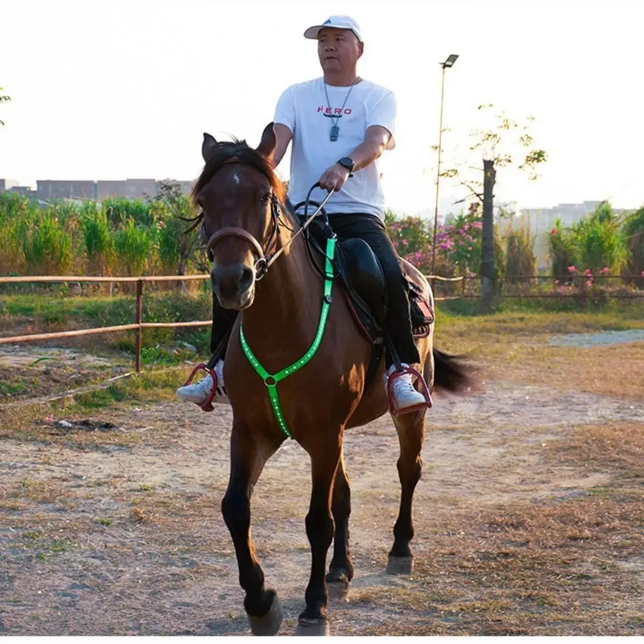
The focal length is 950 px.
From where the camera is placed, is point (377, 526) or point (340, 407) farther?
point (377, 526)

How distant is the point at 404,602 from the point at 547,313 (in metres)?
20.1

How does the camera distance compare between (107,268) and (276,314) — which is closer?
(276,314)

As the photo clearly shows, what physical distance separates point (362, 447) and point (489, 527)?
2.83 meters

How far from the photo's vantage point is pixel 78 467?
7.84 meters

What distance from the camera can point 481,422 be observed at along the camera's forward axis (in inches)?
403

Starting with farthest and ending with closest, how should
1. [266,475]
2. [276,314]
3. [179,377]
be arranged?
1. [179,377]
2. [266,475]
3. [276,314]

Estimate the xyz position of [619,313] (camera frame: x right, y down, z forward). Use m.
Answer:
(7.56, -0.20, 24.11)

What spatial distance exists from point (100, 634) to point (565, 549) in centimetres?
281

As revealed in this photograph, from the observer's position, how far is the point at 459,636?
4.30 m

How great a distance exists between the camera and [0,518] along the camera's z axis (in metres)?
6.25

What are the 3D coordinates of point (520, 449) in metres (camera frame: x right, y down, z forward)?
(1.84, 1.19, 8.80)

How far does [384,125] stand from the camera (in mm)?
5207

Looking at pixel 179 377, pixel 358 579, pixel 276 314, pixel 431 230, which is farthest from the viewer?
pixel 431 230

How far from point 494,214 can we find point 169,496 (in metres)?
24.5

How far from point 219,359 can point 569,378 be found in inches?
352

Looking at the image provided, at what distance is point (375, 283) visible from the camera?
4.98 meters

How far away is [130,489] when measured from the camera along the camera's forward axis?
7180 mm

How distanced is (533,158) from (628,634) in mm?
23021

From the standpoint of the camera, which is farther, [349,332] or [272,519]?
[272,519]

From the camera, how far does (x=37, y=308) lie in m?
14.5

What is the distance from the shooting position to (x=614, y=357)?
15258 millimetres

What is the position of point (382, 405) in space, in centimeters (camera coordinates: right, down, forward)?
(34, 47, 538)
